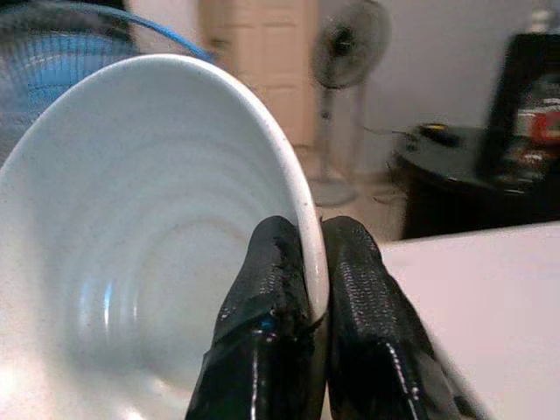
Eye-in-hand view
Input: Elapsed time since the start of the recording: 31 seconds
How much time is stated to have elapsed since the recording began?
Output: The stated elapsed time is 31 seconds.
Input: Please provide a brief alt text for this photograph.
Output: Two black gripper fingers hold the rim of a pale bowl in a room with a standing fan and a door in the background.
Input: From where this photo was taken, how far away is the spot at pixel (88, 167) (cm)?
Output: 13.7 cm
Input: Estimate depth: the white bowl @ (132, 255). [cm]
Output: 14.4 cm
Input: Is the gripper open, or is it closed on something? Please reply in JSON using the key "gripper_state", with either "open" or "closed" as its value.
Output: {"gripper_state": "closed"}
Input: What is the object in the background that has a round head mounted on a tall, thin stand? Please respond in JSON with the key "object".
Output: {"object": "pedestal fan"}
